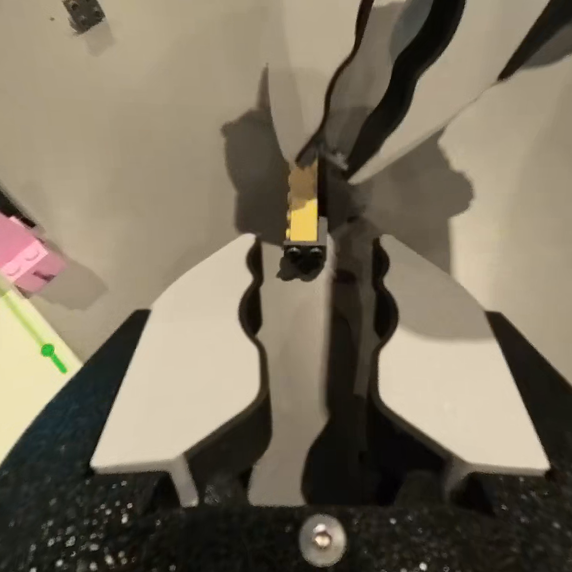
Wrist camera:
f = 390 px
### Nearer to camera: the point at (416, 211), or the point at (539, 424)?
The point at (539, 424).

### How far does the camera sit from the point at (513, 189)?
About 6.4 inches.

### From this vantage point, how far off is the point at (216, 338)?
About 3.4 inches.

### nearer the camera? the point at (550, 270) or the point at (486, 335)
The point at (486, 335).

### What is the distance between the camera and the point at (532, 435)?
About 2.5 inches.

### Distance of the point at (513, 189) relative to the point at (550, 270)?
About 1.5 inches.

### What is the true 3D distance from the point at (539, 424) to the point at (216, 338)?
About 2.5 inches.

### Checking: how far is the point at (486, 335) from the point at (532, 435)?
About 1.0 inches.

